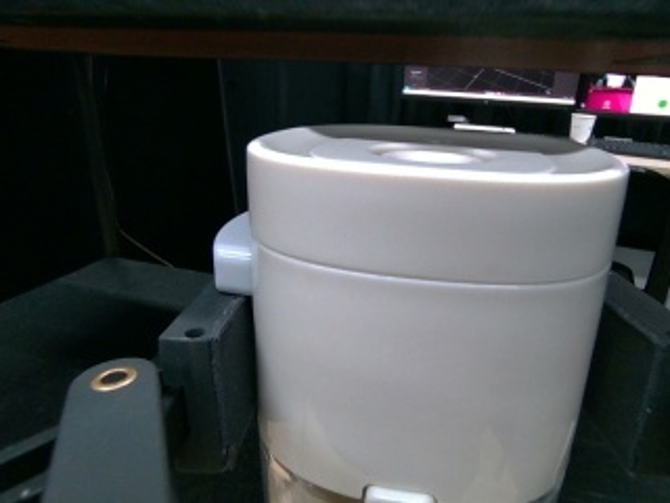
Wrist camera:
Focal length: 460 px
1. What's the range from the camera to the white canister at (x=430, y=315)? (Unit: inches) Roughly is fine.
Approximately 3 inches
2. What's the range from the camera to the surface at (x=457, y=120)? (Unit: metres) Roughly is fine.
Approximately 1.59 metres
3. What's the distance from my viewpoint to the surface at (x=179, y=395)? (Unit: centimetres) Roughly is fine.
Approximately 7 centimetres
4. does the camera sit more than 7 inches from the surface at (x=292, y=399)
No
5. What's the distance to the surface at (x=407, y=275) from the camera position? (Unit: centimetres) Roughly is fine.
Approximately 7 centimetres
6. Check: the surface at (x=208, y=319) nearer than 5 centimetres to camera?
No
